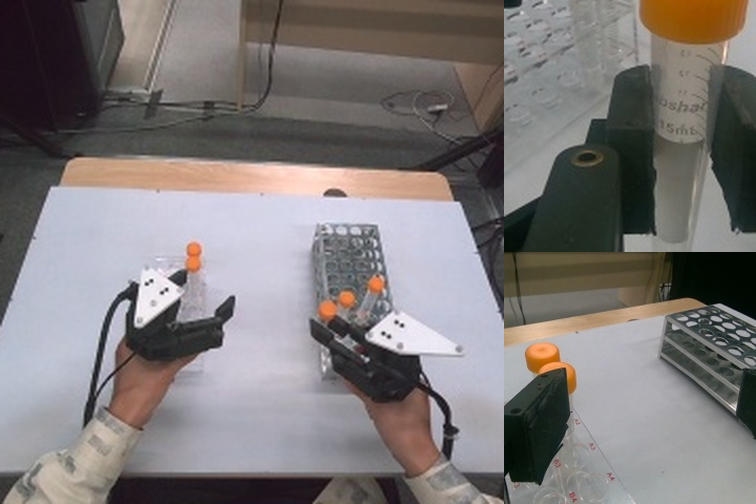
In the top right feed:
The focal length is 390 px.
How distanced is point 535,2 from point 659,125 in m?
0.268

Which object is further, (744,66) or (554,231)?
(744,66)

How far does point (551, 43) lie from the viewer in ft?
0.880

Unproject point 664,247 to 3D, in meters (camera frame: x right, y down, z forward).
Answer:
(0.011, 0.038, 0.123)

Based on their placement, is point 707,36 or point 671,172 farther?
point 671,172

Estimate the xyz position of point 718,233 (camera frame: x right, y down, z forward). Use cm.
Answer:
(5.3, 6.4, 23.1)

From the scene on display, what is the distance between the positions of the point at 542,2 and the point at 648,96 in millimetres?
267

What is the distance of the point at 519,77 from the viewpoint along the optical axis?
24.8 cm

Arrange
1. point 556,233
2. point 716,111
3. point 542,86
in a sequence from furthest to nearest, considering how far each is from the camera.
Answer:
point 542,86
point 716,111
point 556,233

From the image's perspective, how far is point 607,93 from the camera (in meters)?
0.327

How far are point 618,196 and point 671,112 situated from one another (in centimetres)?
2.3

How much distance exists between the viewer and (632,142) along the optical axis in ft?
0.247

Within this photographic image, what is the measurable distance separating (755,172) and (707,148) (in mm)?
16

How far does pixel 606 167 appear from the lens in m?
0.069

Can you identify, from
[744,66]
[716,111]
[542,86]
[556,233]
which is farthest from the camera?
[744,66]

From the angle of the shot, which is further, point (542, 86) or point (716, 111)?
point (542, 86)

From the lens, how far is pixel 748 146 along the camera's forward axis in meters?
0.075

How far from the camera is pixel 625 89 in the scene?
0.284 feet

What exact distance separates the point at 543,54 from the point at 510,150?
0.070m

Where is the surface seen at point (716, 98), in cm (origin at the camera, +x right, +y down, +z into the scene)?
(1.8, -0.6, 8.0)

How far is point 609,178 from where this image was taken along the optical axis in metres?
0.067

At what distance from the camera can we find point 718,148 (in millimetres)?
91

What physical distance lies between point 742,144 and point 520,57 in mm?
212
